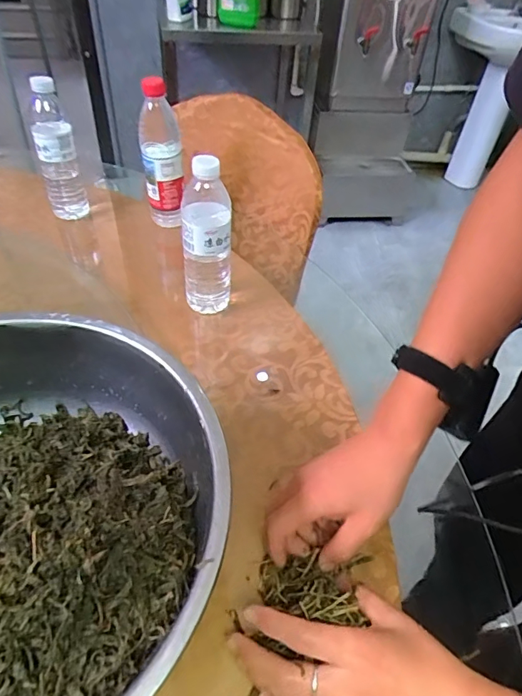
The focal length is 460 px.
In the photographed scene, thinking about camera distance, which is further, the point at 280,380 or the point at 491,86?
the point at 491,86

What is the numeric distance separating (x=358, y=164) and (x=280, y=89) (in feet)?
1.51

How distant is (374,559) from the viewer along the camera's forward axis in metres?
0.43

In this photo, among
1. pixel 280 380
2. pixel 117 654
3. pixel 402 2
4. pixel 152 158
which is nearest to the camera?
pixel 117 654

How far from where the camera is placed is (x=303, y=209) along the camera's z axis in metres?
0.79

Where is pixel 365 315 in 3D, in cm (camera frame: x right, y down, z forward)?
(41.2, -12.7, 181.7)

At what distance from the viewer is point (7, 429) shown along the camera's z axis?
449 millimetres

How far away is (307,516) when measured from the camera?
38.1cm

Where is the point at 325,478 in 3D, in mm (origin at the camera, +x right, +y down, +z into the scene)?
(54, 109, 385)

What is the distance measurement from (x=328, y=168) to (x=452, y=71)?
87.6 cm

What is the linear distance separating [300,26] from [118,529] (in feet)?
5.85

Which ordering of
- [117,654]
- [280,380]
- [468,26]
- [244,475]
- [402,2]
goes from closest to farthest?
1. [117,654]
2. [244,475]
3. [280,380]
4. [402,2]
5. [468,26]

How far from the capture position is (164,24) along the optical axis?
1.55 meters

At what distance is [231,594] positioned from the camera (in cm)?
41.2

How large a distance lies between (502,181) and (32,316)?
0.41 metres

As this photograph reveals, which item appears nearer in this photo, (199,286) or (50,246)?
(199,286)

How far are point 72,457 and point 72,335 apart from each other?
0.368 ft

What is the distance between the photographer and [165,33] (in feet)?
5.20

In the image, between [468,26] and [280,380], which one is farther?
[468,26]

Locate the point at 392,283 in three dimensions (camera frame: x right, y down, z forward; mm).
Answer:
(549, -267, 1915)

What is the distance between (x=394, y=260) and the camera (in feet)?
6.58

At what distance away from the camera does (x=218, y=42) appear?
1.63m

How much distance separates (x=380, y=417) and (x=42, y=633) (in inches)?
11.60
